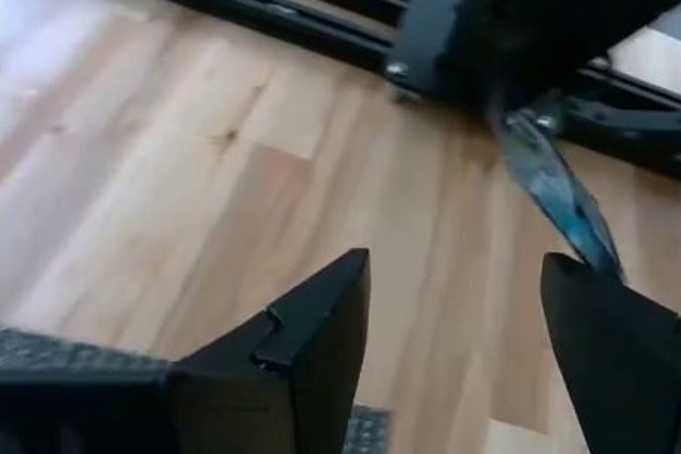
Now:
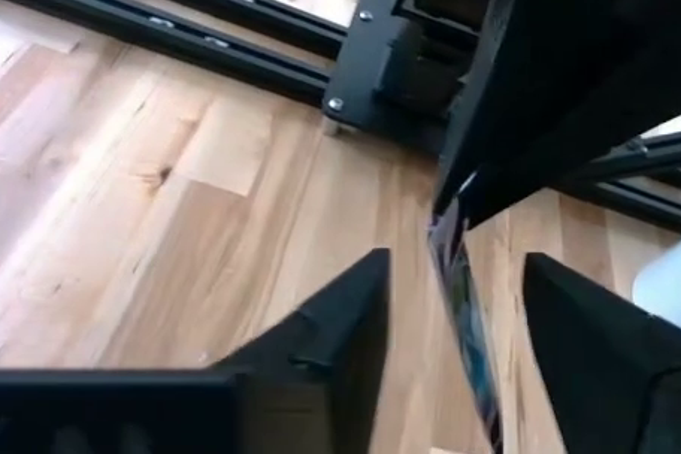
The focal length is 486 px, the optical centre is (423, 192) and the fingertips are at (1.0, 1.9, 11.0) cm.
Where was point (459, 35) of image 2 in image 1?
out of view
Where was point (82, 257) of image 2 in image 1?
[156, 214]
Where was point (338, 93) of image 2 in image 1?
[400, 58]
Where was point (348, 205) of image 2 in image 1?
[410, 172]
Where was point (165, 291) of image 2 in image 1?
[230, 249]
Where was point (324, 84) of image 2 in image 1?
[386, 49]
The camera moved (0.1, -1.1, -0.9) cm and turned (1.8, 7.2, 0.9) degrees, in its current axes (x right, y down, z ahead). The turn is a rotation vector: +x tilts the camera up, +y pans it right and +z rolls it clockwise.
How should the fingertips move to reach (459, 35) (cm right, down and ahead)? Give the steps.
Same point in image 1: out of view, so can't triangulate
Estimated depth: about 29.6 cm
Right of the camera = (x - centre x) * depth / focal length = (459 - 423) * 29.6 / 486 = 2.2 cm
Down from the camera = (y - centre y) * depth / focal length = (35 - 192) * 29.6 / 486 = -9.6 cm
Offset = (right, down, depth) - fingertips = (2.2, -9.6, 29.6) - (1.0, 1.9, 11.0) = (1.2, -11.5, 18.6) cm
Between the fingers? no
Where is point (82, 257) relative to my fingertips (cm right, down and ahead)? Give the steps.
Same point in image 1: (156, 214)
Lens distortion: small
With the camera's turn undone = (156, 214) rotated by (-1.8, -7.2, -0.9) degrees = (70, 237)
Shift in y = 237 - 257 = -20 px
Pixels from centre = 237 - 192 = 45 px
Depth = (focal length * move down - pixels from centre * move ahead) / shift = (486 * (-1.1) - 45 * (-0.9)) / (-20) = (-534.6 - (-40.5)) / (-20) = -494.1 / (-20) = 24.7 cm
Right of the camera: about -17.5 cm
Down from the camera: about 3.4 cm
Offset = (right, down, depth) - fingertips = (-17.5, 3.4, 24.7) - (1.0, 1.9, 11.0) = (-18.5, 1.5, 13.7) cm
Between the fingers? no
